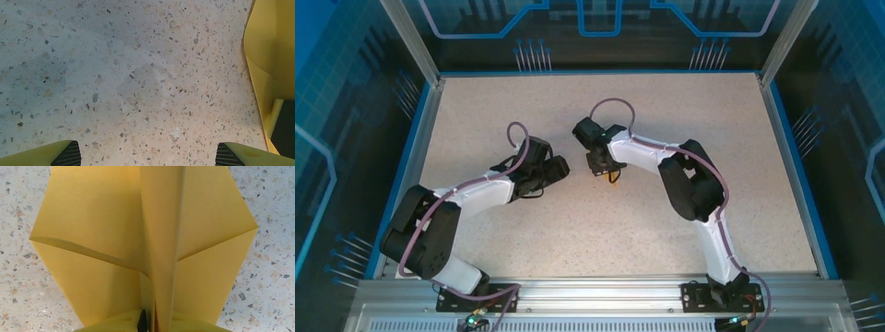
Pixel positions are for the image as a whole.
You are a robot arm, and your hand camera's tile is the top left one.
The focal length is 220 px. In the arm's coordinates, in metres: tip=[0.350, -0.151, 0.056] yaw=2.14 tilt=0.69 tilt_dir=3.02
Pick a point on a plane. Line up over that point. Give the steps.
Plane: pixel (292, 33)
Spot straight below the gripper: (113, 129)
Gap right in the image ≈ 0.171 m
Gap up in the image ≈ 0.076 m
Image right, in the arm's axes = (cos(yaw), sin(yaw)) = (cos(2.14), sin(2.14)) = (-0.539, 0.842)
Image up, in the arm's axes = (-sin(yaw), cos(yaw)) = (-0.842, -0.539)
Move = gap right * image right + gap up * image up = 0.171 * (-0.539, 0.842) + 0.076 * (-0.842, -0.539) = (-0.156, 0.103) m
New position = tip + move = (0.350, -0.151) + (-0.156, 0.103) = (0.194, -0.048) m
Distance to move = sqrt((-0.156)^2 + 0.103^2) = 0.187 m
Lined up before moving (within 0.02 m)? 0.187 >= 0.02, so no
